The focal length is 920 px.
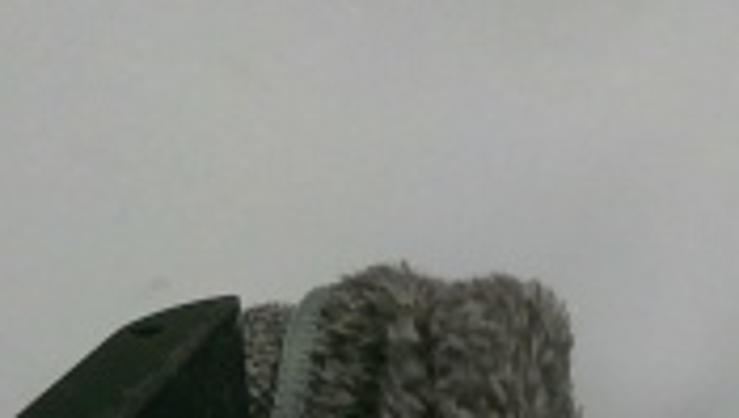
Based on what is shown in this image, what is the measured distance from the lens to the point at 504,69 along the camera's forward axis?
0.251 metres

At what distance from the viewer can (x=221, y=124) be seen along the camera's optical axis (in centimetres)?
24.5

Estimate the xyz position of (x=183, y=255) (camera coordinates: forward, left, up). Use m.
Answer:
(0.222, 0.042, -0.011)

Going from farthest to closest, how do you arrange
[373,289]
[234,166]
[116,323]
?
[234,166] → [116,323] → [373,289]

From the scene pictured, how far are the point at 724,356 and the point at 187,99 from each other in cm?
15.0

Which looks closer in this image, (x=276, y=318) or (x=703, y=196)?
(x=276, y=318)

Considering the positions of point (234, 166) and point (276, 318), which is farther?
point (234, 166)

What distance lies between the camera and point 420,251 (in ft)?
0.718

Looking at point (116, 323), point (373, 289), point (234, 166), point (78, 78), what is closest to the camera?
point (373, 289)

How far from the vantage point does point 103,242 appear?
0.739 ft

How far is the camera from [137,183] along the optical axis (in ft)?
0.772

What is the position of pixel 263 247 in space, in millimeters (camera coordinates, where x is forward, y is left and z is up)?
(222, 24, -9)

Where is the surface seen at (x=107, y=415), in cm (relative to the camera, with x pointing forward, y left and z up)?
(7.5, 2.0, -1.6)

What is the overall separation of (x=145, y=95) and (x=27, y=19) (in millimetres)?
44

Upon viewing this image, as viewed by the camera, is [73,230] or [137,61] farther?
[137,61]

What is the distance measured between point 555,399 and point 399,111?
0.123 meters

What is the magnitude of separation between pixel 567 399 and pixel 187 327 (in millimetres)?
75

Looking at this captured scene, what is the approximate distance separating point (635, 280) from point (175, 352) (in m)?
0.148

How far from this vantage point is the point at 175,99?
0.822 feet

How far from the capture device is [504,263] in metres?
0.215

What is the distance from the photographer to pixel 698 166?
0.749ft

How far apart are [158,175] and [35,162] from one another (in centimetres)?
3.0

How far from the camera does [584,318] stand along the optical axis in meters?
0.205
